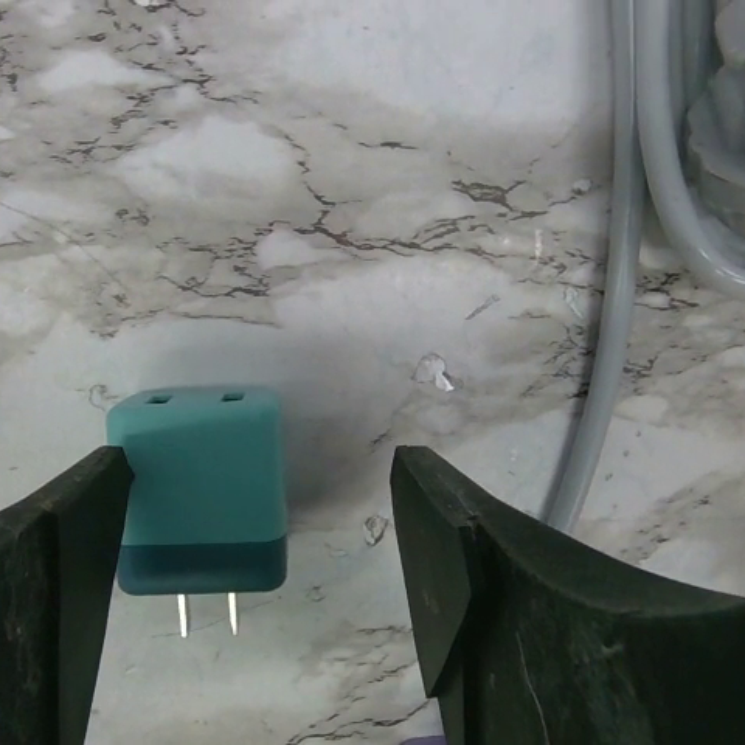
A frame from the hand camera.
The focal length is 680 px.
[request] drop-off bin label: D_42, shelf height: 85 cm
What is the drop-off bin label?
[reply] The drop-off bin label is D_42.
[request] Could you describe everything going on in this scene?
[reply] A teal block-shaped plug with two metal prongs lies on a white and grey marble-patterned surface, between two dark gripper fingers. A grey cable runs down the right side, next to a grey object with a bumpy edge in the upper right corner. A small bit of something purple peeks in at the bottom edge.
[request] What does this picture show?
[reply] It shows a teal two-prong plug between dark gripper fingers on a marble-patterned surface, with a grey cable off to the right.
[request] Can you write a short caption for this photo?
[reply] A gripper reaches around a teal plug on a marbled surface.
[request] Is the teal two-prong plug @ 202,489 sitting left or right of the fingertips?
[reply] Left
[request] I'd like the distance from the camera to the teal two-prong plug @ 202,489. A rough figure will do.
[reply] ~0.15 m
